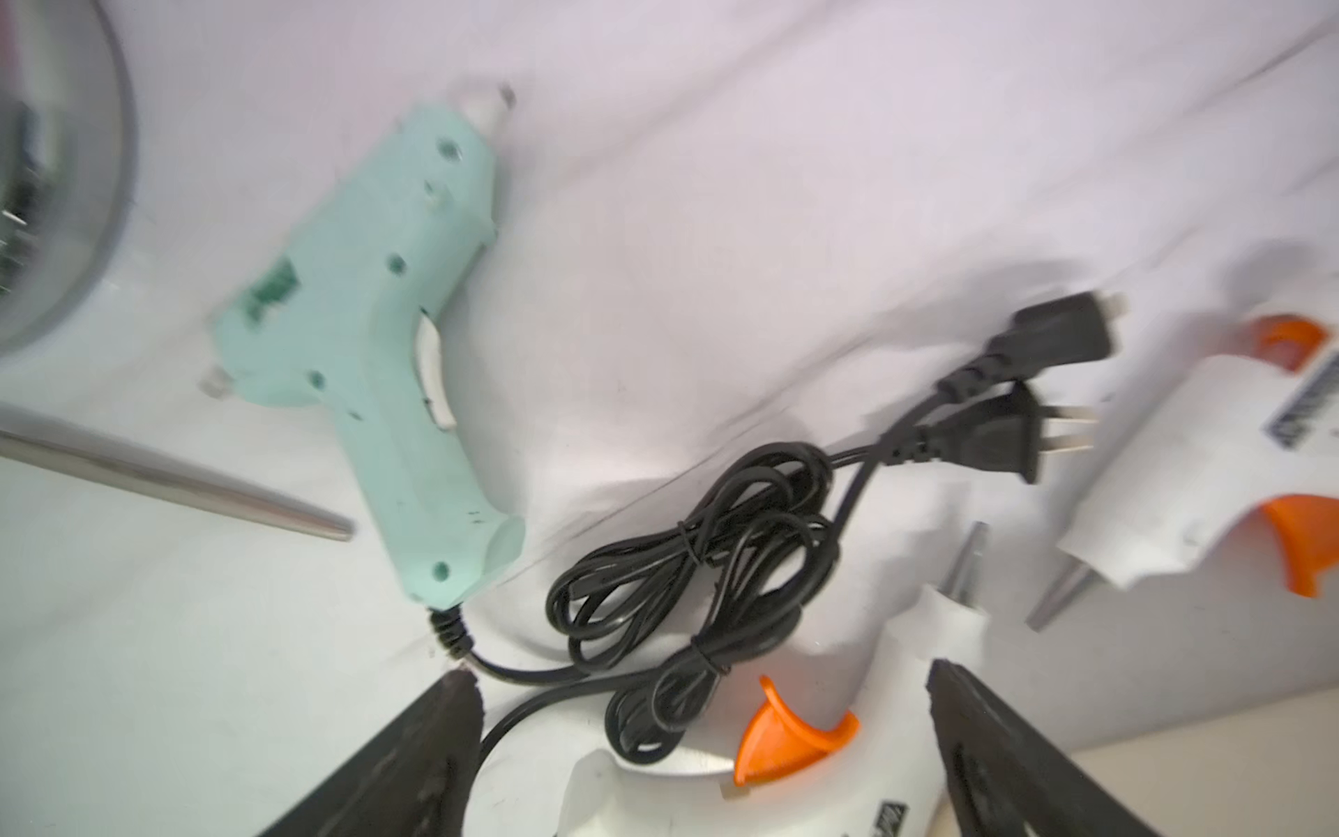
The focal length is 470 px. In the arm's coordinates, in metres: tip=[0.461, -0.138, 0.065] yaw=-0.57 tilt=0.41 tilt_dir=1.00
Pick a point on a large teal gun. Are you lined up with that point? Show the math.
Large teal gun: at (328, 335)
Spot straight below the gripper: (688, 580)
Gap right in the image ≈ -0.100 m
Gap up in the image ≈ 0.070 m
Image right, in the arm's axes = (cos(yaw), sin(yaw)) = (cos(-0.57), sin(-0.57)) = (0.842, -0.540)
Image up, in the arm's axes = (-sin(yaw), cos(yaw)) = (0.540, 0.842)
Move = gap right × image right + gap up × image up = -0.100 × (0.842, -0.540) + 0.070 × (0.540, 0.842) = (-0.046, 0.113) m
Target = tip + move = (0.461, -0.138) + (-0.046, 0.113) = (0.415, -0.025) m
Distance to move = √((-0.046)² + 0.113²) = 0.122 m
Lined up (within 0.02 m)? 0.122 ≥ 0.02, so no
